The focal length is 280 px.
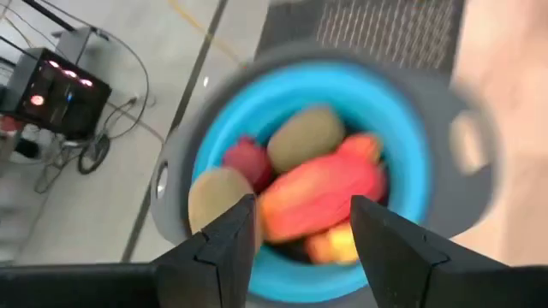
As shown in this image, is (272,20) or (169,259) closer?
(169,259)

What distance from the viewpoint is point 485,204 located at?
0.140 m

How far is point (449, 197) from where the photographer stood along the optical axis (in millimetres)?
146

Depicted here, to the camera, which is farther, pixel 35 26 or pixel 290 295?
pixel 35 26

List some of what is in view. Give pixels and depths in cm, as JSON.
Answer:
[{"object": "blue bowl", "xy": [428, 162], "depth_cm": 16.6}, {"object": "larger red-orange fruit", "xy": [321, 192], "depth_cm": 19.6}]

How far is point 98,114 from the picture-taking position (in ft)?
6.977

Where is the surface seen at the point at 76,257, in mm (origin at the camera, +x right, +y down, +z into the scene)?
(-1279, 648, 1758)

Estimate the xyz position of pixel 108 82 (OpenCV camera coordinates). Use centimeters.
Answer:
(-134.7, -59.7, 220.8)

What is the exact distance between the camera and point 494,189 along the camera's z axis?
0.461ft

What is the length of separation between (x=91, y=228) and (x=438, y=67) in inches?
83.29

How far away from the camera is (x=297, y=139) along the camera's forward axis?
0.227 meters

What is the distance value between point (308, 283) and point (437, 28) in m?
0.259

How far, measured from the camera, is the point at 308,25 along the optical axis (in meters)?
0.325

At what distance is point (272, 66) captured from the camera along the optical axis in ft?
0.766

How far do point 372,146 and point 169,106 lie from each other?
6.009ft

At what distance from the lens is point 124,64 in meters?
2.192

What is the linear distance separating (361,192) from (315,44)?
4.62 inches

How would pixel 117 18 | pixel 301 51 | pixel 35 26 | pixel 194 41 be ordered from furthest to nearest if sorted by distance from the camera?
pixel 35 26 → pixel 117 18 → pixel 194 41 → pixel 301 51
